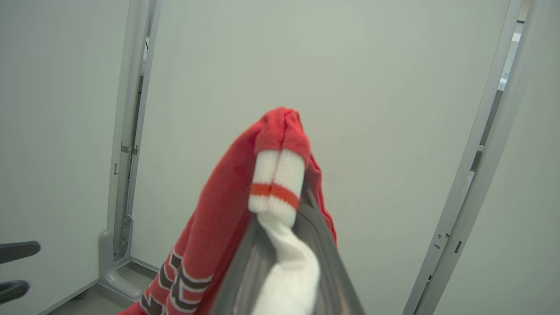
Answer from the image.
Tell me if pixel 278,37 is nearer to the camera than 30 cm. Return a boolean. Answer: False
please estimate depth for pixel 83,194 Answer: 56.7 cm
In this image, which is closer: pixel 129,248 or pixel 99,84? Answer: Pixel 99,84
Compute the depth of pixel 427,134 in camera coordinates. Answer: 55.9 cm
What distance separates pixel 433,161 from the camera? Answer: 56.2 cm
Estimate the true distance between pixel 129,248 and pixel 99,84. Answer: 61.1 cm
